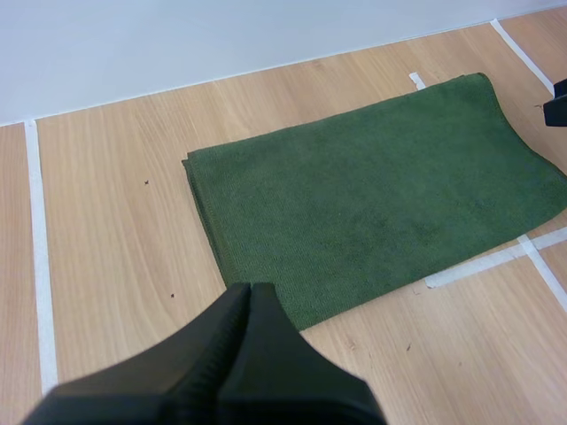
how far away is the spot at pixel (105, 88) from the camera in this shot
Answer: roughly 36.9 centimeters
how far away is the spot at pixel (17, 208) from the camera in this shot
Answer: roughly 32.8 centimeters
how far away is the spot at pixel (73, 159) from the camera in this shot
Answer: roughly 35.4 centimeters
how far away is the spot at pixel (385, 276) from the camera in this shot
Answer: roughly 31.0 centimeters
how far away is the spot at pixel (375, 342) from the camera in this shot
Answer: roughly 29.4 centimeters
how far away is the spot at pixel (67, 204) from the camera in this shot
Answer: roughly 33.3 centimeters
